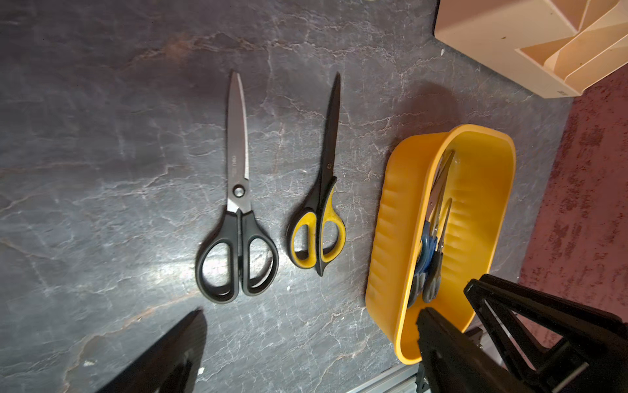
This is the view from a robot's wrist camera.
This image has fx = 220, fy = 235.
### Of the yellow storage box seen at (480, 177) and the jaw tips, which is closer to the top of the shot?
The yellow storage box seen at (480, 177)

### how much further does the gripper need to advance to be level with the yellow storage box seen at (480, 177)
20.7 cm

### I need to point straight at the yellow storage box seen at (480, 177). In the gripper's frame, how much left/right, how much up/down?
22.4 cm right, then 2.4 cm down

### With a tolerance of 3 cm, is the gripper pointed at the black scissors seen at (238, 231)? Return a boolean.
False

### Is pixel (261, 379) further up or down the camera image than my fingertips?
Down

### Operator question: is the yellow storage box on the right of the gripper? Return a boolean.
True

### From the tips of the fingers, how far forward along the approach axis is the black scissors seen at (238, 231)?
8.8 cm

